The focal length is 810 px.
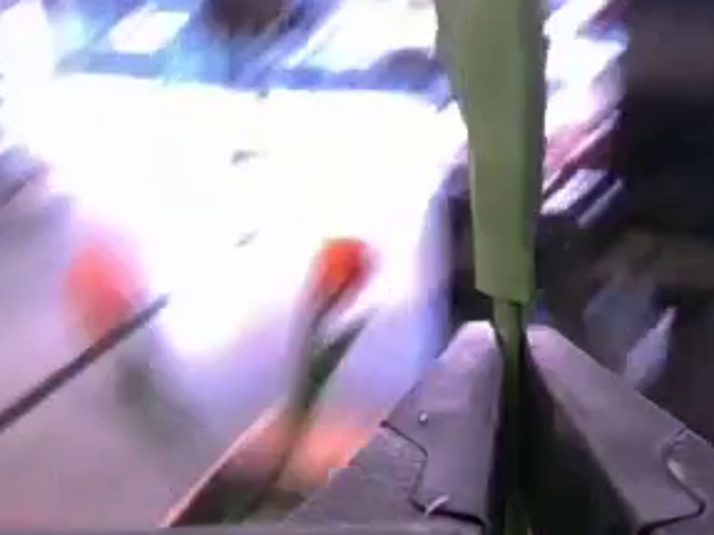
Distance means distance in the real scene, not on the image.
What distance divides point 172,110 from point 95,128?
441mm

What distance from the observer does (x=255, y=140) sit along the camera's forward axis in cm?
424.5

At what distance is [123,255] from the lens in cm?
354.3

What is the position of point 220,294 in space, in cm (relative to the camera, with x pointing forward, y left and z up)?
(315.4, 51.4, -10.1)

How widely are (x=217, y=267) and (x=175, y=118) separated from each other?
1.26 meters

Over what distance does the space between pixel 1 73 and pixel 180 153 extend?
3.119ft

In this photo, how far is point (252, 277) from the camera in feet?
10.80

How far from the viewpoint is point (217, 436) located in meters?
2.30

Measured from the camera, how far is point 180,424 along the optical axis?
7.742 feet

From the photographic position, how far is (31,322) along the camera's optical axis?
9.774ft

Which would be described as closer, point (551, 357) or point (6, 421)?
point (551, 357)

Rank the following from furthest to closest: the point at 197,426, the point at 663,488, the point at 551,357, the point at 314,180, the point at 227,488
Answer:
1. the point at 314,180
2. the point at 197,426
3. the point at 227,488
4. the point at 551,357
5. the point at 663,488

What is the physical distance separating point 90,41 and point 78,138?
1.709ft

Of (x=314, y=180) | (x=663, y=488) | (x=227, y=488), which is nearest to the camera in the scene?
(x=663, y=488)

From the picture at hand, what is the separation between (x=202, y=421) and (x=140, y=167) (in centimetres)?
237.3

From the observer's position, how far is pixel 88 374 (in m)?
2.63

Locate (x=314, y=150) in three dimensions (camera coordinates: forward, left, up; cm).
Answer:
(419.3, 21.0, 60.8)

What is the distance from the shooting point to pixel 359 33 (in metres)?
3.98

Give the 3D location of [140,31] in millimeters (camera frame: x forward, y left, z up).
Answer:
(4194, 1101, 1216)

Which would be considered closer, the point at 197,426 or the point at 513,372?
the point at 513,372

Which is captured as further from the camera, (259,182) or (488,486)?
(259,182)

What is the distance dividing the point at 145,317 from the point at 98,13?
6.569 feet

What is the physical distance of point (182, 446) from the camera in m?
2.26
